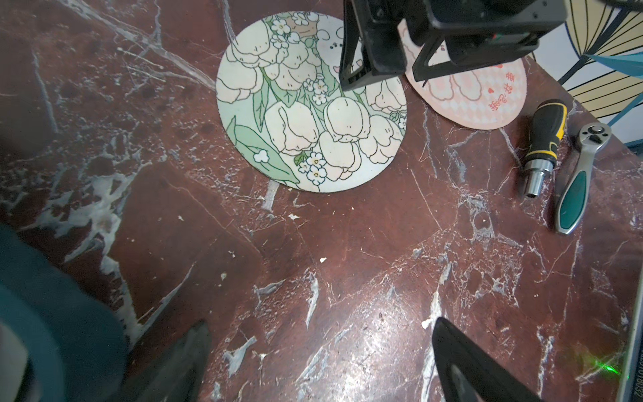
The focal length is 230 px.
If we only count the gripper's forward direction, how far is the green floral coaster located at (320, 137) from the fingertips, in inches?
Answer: About 5.7 inches.
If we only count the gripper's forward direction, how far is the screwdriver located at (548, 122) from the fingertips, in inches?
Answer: About 7.5 inches.
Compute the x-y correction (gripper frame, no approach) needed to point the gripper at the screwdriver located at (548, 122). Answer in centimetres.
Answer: You'd move 24.7 centimetres to the right and 4.8 centimetres up.
